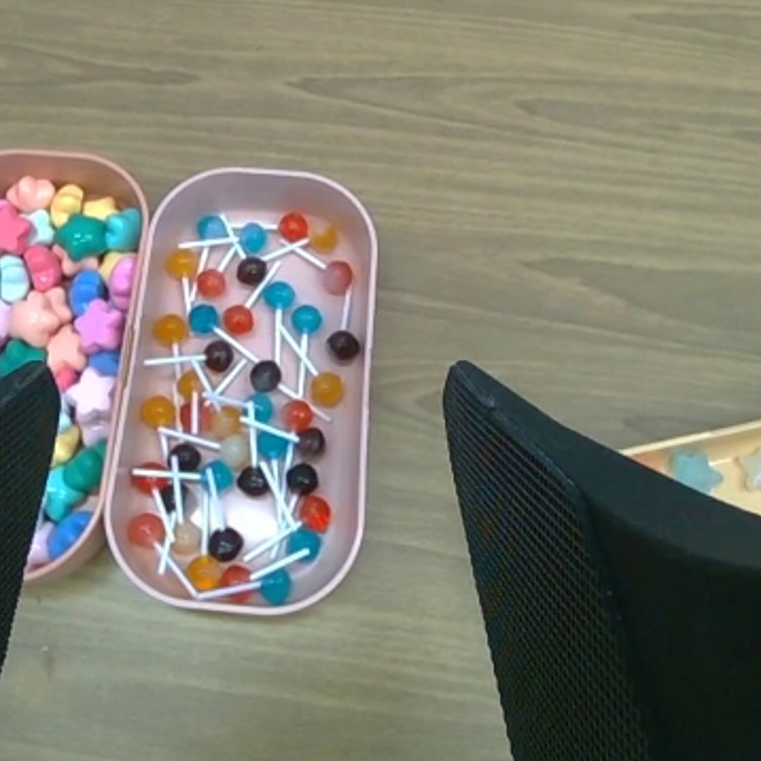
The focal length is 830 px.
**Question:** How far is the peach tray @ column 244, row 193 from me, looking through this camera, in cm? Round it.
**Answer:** 40 cm

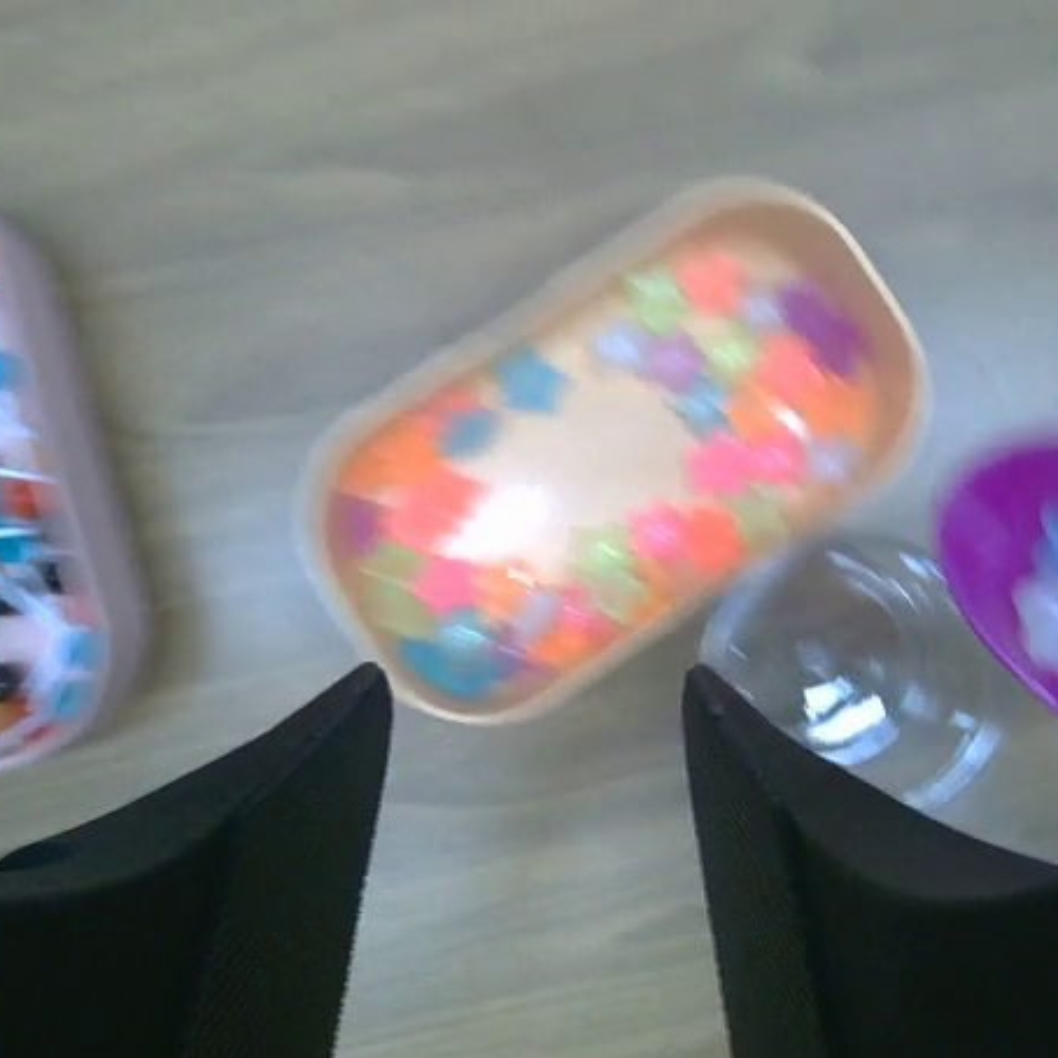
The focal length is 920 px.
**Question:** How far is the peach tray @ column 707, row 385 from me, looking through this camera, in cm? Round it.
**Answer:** 31 cm

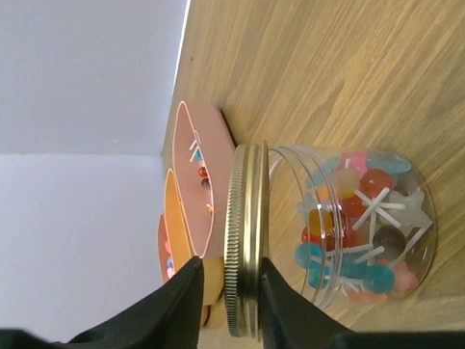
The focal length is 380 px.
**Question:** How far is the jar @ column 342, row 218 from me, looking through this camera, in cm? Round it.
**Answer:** 15 cm

